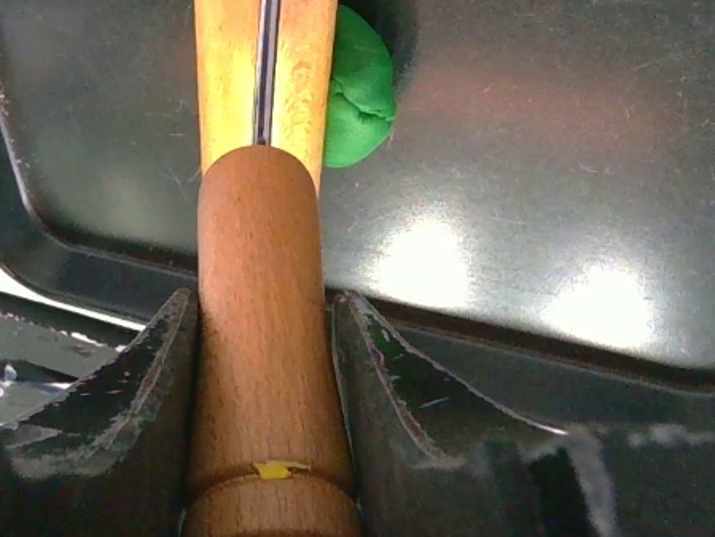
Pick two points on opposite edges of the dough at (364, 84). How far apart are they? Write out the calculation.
Real span ~ 4.2 cm
Endpoints: (356, 163), (370, 26)
Span in the image = sqrt((370 - 356)**2 + (163 - 26)**2) = 138 px
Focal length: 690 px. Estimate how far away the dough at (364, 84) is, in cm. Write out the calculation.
Distance = focal length * real span / span in the image = 690 * 4.2 / 138 = 21.0 cm
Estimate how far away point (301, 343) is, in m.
0.12
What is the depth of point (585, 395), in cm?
26.4
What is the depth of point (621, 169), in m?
0.21
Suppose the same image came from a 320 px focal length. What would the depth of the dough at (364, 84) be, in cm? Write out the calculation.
Distance = focal length * real span / span in the image = 320 * 4.2 / 138 = 9.7 cm
